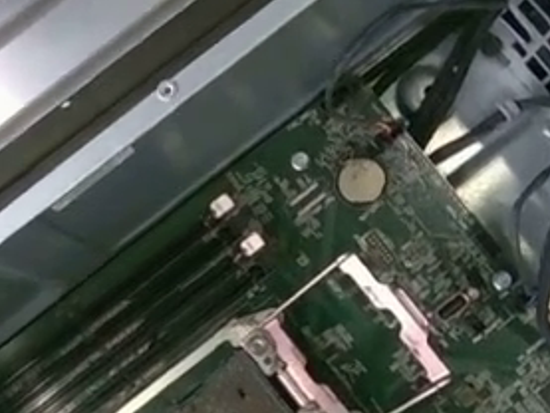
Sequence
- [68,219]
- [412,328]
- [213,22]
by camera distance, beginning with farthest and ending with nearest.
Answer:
1. [412,328]
2. [68,219]
3. [213,22]

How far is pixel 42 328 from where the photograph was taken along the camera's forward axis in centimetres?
33.1

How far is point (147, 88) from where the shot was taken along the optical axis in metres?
0.197

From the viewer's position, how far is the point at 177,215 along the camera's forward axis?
1.118ft

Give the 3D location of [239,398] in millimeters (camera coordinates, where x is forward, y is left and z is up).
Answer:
(327, 15, -81)

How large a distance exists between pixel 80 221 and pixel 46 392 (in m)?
0.103

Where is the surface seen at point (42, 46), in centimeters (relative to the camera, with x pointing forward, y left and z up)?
(37.8, 11.1, 7.6)

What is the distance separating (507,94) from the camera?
37.2 centimetres

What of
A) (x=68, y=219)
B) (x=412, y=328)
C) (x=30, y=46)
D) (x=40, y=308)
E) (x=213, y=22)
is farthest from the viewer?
(x=30, y=46)

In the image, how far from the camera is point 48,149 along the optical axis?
7.62 inches

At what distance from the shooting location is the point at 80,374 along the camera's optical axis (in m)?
0.327

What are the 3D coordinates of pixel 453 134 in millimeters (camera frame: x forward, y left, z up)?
(369, -81, 33)

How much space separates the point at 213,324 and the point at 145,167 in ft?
0.311

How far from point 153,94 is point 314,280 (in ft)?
0.517

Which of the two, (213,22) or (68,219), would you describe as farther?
(68,219)

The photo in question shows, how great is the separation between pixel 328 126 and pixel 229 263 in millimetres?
74

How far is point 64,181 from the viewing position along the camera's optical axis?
19.4 cm

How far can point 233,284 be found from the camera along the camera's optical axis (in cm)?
33.6

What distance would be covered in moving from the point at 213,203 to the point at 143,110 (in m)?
0.131

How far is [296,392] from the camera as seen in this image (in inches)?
12.77

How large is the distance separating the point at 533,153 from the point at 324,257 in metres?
0.108

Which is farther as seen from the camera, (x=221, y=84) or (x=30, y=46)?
(x=30, y=46)
